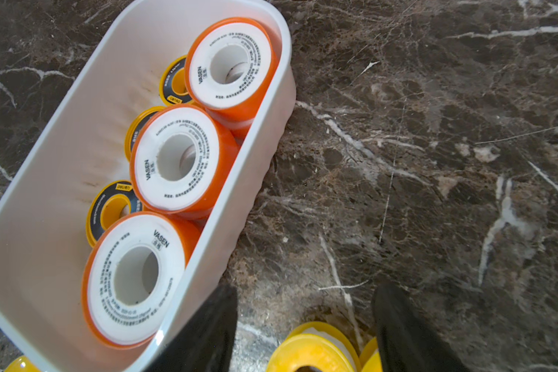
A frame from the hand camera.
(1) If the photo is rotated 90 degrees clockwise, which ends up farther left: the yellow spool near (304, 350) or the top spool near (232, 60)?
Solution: The yellow spool
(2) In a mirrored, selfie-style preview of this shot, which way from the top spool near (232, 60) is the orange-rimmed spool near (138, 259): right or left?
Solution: Right
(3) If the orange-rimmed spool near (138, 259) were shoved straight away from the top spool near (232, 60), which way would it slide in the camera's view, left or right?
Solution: Left
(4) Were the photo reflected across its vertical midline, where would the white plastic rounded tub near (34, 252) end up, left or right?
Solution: Right
